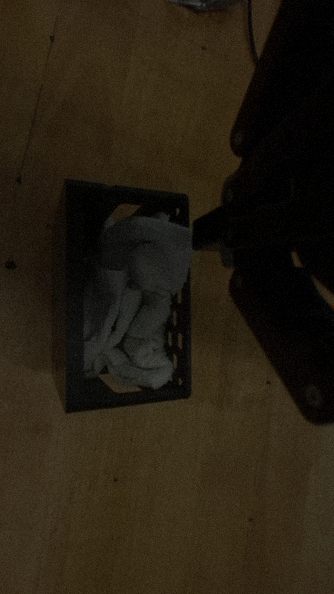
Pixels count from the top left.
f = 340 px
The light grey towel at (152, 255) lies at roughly 8 in from the camera.
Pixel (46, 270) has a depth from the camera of 12 in.
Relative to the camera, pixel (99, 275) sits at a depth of 9 in.
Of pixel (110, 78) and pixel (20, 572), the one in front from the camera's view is pixel (20, 572).
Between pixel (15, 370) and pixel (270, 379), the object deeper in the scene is pixel (270, 379).
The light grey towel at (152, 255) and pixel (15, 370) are 7 in apart.
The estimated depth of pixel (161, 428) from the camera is 14 in.
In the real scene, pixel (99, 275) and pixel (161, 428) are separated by 8 in, point to point.
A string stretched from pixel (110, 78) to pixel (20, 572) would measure 18 in.
